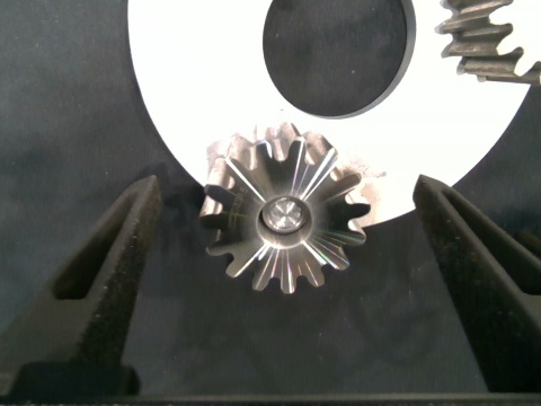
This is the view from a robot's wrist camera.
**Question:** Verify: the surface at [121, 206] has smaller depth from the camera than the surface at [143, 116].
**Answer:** Yes

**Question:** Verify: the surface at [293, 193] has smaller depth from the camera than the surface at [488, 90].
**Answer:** Yes

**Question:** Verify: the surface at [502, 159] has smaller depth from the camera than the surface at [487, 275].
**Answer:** No

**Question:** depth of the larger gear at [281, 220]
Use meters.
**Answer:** 0.113

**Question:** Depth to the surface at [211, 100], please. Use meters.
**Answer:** 0.126

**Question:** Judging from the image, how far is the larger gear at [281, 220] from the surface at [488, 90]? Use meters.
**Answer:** 0.086

